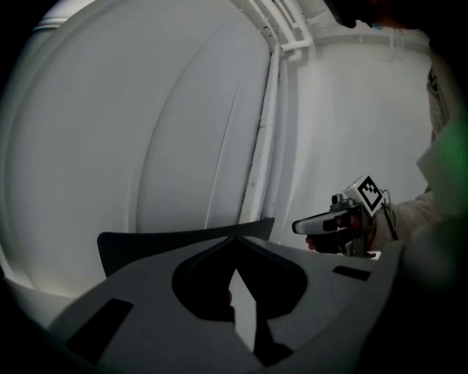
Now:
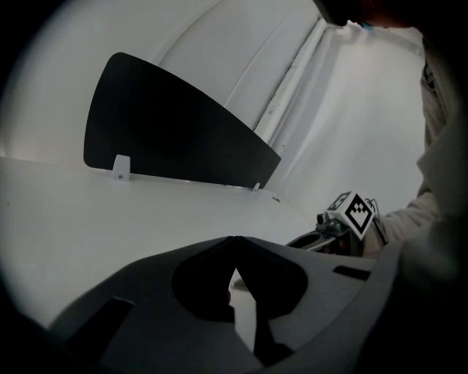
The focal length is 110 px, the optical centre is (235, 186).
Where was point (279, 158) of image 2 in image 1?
[273, 219]
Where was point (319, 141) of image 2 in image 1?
[306, 181]
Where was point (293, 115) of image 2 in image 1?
[275, 171]
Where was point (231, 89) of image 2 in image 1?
[211, 184]
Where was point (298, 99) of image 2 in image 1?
[275, 153]
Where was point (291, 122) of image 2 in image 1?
[274, 179]
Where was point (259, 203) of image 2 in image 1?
hidden
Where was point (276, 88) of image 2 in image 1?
[252, 155]
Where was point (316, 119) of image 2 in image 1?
[297, 159]
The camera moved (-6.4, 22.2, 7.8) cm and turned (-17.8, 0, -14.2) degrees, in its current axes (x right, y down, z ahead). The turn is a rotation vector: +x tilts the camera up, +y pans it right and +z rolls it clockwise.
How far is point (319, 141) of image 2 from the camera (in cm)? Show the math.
Same point in image 1: (306, 181)
Lens distortion: too large to triangulate
Estimated depth ≈ 74.8 cm
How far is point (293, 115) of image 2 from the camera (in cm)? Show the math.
Same point in image 1: (275, 171)
Lens distortion: too large to triangulate
Estimated depth ≈ 61.4 cm
